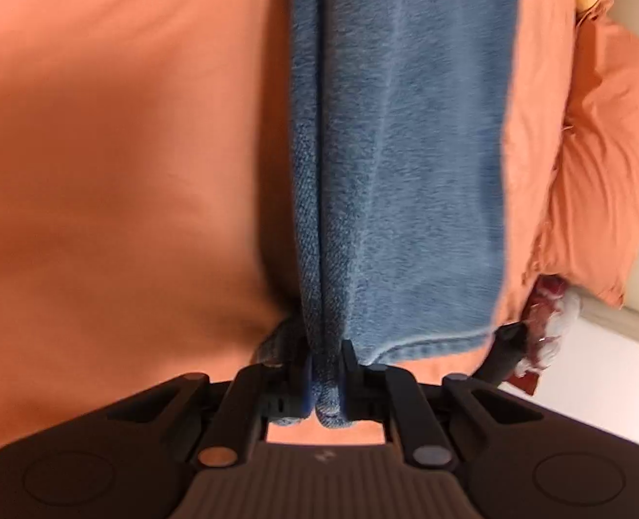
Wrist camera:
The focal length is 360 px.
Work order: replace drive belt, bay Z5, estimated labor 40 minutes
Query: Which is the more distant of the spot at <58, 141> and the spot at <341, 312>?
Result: spot at <341, 312>
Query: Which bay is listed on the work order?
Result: Bay Z5
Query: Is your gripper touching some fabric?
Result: Yes, the gripper is holding the edge of a piece of blue denim.
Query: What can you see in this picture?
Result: A dark gripper is pinching the end of some blue denim, which lies on orange fabric with an orange pillow off to the right.
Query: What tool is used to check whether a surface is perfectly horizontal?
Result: A spirit level
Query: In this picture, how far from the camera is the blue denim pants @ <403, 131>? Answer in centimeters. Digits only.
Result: 17.7
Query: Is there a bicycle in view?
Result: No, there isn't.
